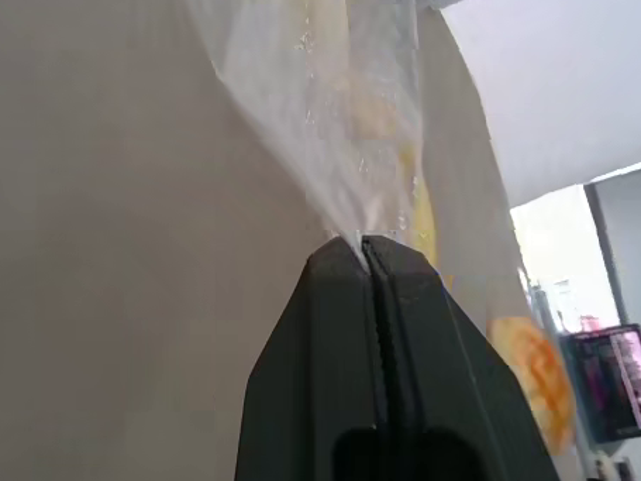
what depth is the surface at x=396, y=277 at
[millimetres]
78

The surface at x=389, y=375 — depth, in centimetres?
6.6

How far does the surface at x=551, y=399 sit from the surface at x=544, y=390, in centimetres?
0.9

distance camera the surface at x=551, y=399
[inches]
15.2

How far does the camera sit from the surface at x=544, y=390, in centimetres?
38.3

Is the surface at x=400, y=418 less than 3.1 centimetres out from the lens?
No.

